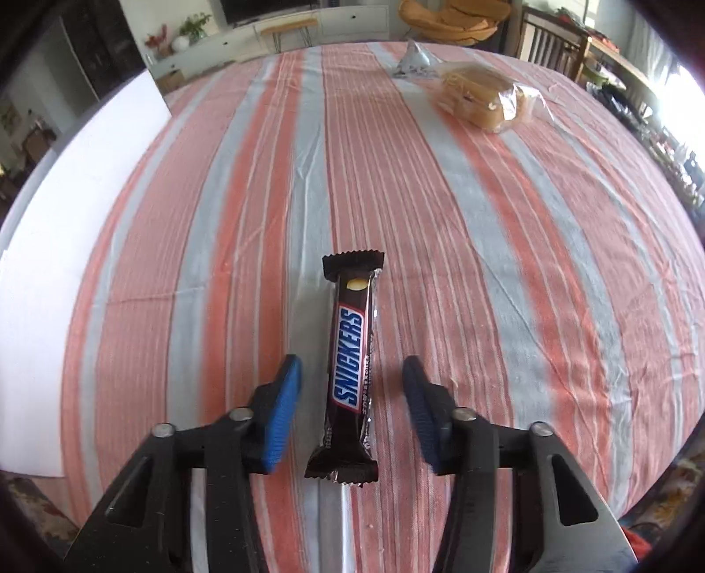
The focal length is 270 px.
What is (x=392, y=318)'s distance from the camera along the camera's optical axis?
0.137 m

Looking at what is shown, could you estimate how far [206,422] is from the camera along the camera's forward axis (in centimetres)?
11.9

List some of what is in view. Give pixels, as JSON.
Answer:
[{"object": "white box wall", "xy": [84, 229]}, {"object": "small grey pyramid packet", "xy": [412, 60]}]

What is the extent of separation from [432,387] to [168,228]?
0.703 ft

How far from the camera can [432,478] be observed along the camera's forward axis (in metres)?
0.102

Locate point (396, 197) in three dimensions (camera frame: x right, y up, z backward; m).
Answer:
(0.031, 0.062, -0.170)

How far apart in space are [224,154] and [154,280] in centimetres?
13.2

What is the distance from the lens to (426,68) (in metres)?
0.245

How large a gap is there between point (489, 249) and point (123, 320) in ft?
0.840

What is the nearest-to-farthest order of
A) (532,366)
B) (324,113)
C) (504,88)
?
(532,366) → (504,88) → (324,113)

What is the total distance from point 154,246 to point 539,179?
0.320m

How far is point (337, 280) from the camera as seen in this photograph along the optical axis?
125 mm

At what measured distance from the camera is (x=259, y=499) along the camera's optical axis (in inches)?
3.97

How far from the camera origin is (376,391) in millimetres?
123

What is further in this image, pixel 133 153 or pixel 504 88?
pixel 133 153

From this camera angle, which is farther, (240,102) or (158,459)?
(240,102)

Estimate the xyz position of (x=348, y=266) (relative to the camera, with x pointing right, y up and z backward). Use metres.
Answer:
(0.000, 0.012, -0.123)

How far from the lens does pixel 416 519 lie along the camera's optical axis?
0.304 ft
